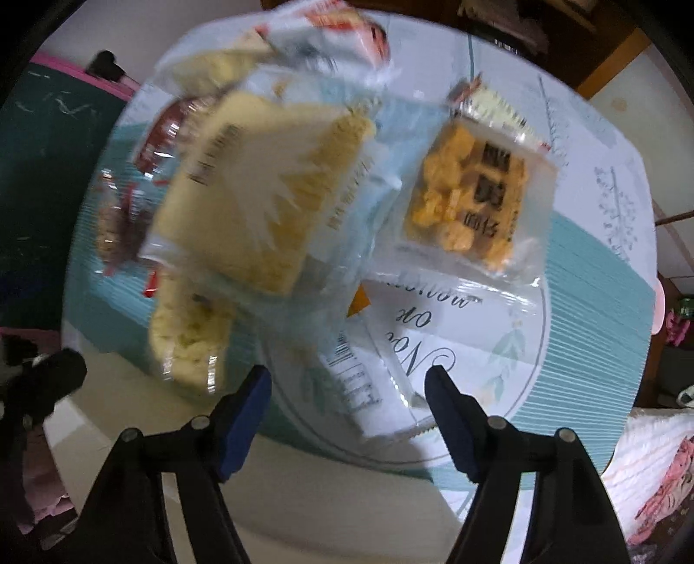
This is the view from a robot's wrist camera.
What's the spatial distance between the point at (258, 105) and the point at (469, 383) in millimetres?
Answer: 209
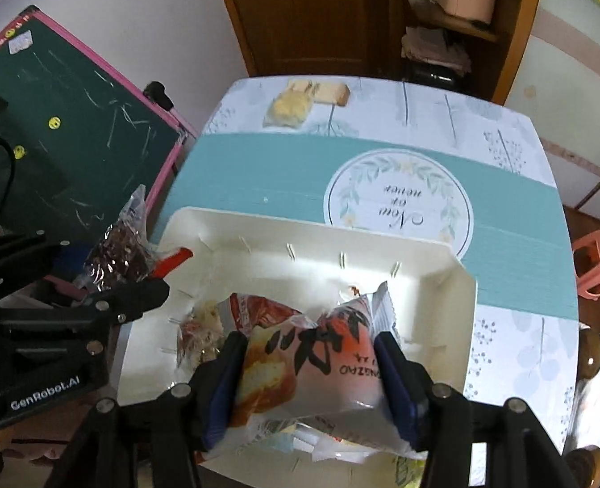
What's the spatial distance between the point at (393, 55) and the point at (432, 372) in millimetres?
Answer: 1519
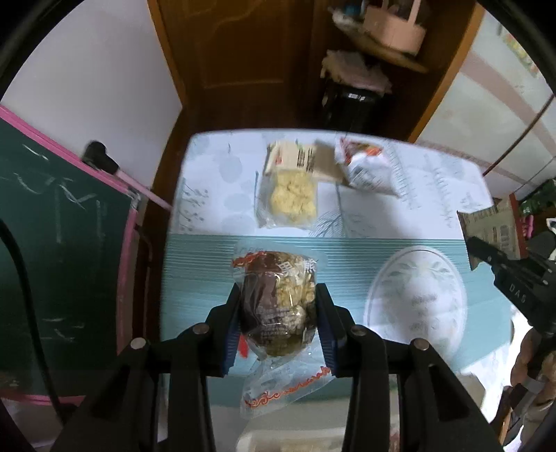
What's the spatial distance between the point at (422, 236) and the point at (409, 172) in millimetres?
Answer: 119
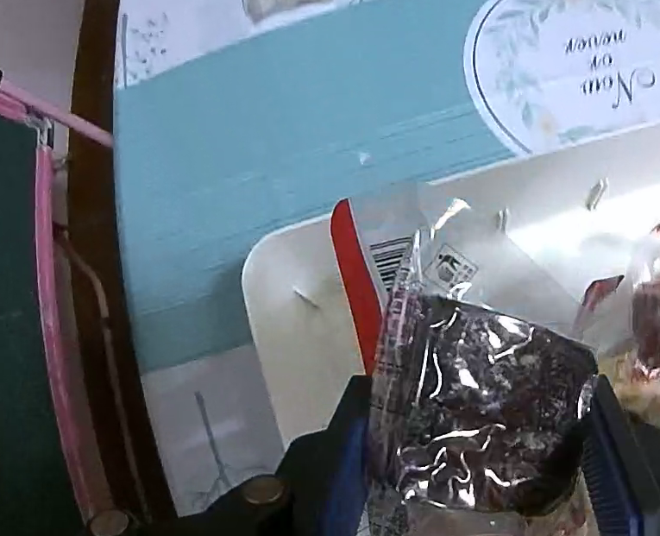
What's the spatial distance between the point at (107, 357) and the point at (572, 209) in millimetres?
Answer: 1021
